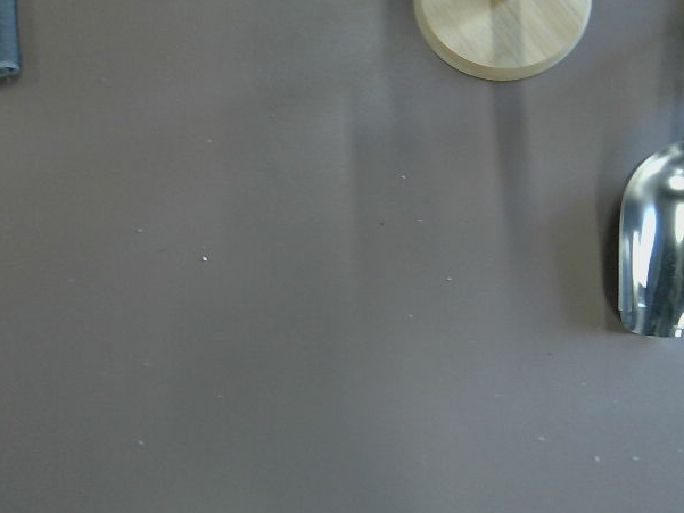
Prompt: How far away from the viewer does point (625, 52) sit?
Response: Roughly 445 millimetres from the viewpoint.

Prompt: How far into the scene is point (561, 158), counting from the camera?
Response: Roughly 433 millimetres.

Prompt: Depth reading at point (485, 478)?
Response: Its depth is about 397 millimetres.

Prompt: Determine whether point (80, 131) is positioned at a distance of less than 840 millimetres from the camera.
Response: yep

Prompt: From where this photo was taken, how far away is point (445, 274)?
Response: About 424 millimetres.

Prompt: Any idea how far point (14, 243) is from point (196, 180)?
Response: Just about 163 millimetres.

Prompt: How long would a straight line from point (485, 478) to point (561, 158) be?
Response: I get 263 millimetres.

